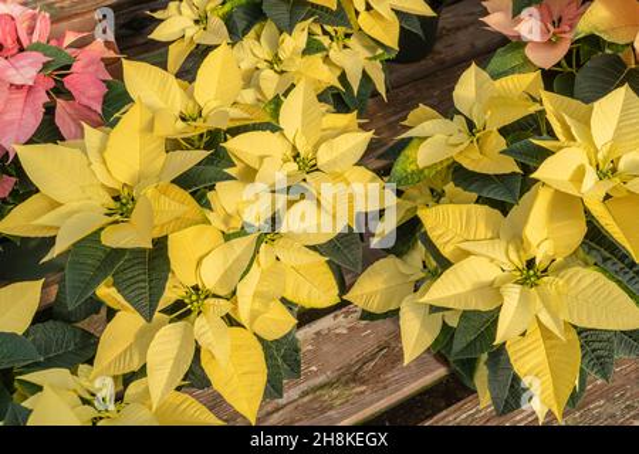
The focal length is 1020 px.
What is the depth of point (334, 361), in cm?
152.5
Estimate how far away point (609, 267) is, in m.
1.142
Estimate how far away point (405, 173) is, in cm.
124.7
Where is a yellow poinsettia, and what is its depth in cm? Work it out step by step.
Position in the image: (104, 402)
Edge pixels: (19, 392), (220, 422)
Size in the image = √((220 - 19)² + (422 - 392)²) = 203 px
True size ≈ 22.0 cm
Distance = focal length × true size / size in the image = 1020 × 22.0 / 203 = 110.5 cm
